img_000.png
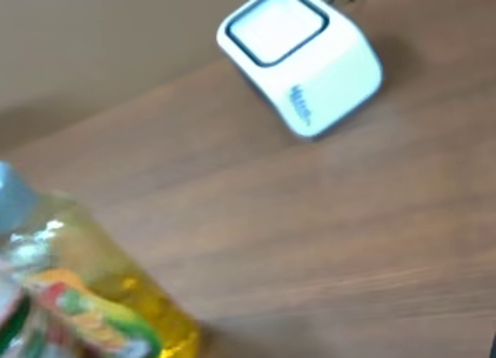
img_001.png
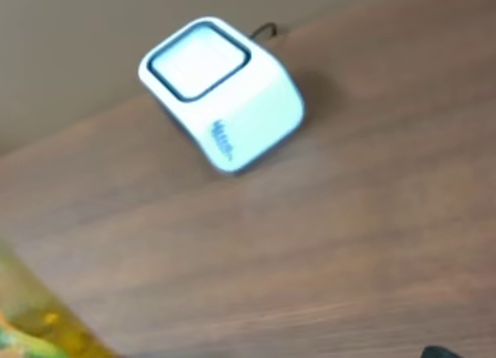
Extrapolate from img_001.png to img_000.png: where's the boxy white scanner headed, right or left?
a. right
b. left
a
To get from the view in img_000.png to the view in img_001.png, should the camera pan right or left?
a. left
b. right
b
